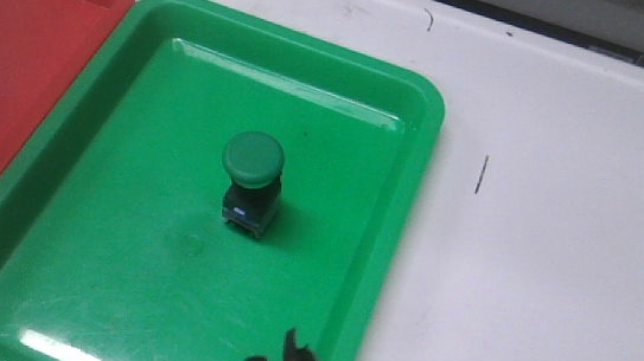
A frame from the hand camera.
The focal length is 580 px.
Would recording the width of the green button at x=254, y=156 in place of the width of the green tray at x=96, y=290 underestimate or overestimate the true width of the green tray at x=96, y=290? Underestimate.
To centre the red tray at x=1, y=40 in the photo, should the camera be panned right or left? Left.
